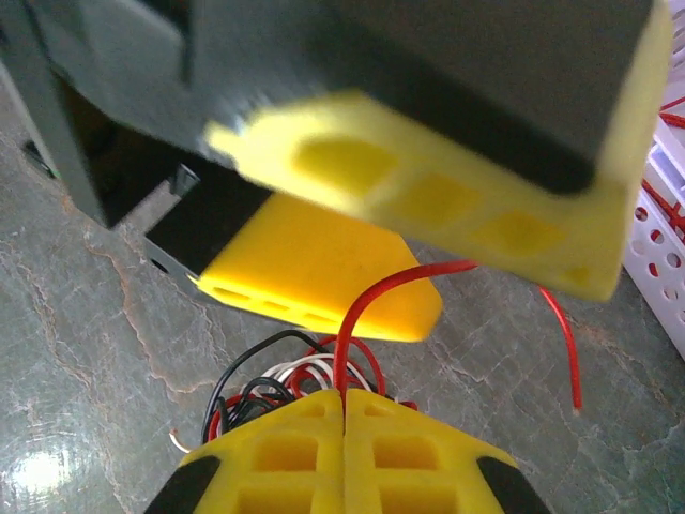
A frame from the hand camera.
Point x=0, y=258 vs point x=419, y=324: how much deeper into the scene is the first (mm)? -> Roughly 131mm farther from the camera.
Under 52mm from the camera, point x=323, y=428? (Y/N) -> N.
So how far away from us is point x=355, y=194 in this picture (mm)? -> I'd estimate 48mm.
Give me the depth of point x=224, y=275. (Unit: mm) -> About 96mm.
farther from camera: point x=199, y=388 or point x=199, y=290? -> It would be point x=199, y=388.
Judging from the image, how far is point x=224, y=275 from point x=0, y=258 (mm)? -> 230mm
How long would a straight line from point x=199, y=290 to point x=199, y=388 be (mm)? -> 142mm
